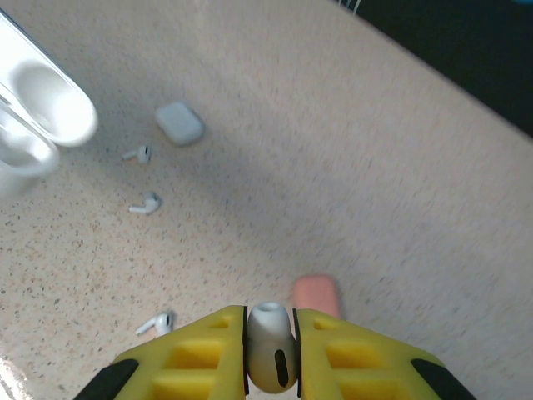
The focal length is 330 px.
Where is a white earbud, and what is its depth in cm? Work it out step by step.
Location: (152, 202)
Edges: (137, 213), (158, 196)
Span in pixels = √((158 - 137)² + (213 - 196)²) = 27 px
Real span ≈ 2.8 cm
Distance from the camera = focal length × real span / span in pixels = 330 × 2.8 / 27 = 34.2 cm
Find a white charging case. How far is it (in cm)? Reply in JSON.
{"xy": [47, 112], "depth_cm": 11.4}
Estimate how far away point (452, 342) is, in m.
0.34
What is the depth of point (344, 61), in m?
0.54
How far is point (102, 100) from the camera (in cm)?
41.8
